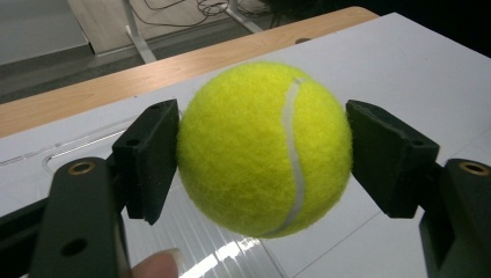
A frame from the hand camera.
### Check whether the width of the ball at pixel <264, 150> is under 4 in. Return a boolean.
true

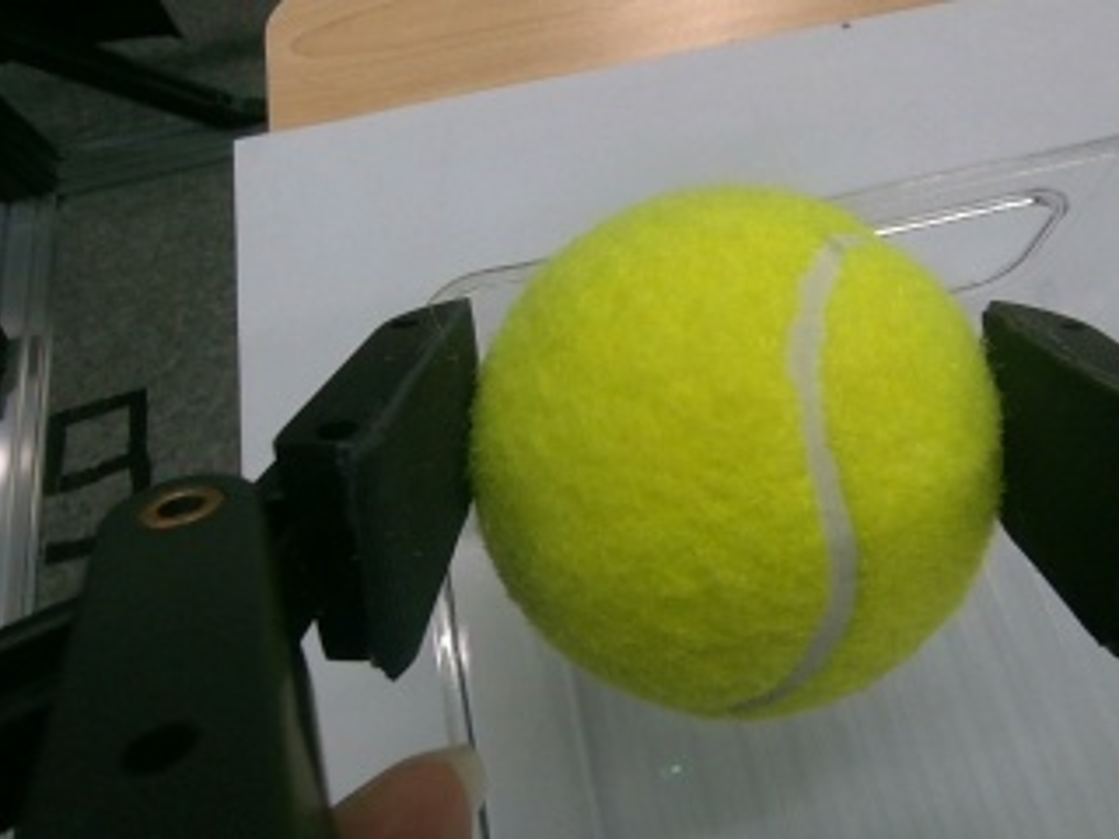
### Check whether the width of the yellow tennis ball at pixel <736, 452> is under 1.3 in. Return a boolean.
false

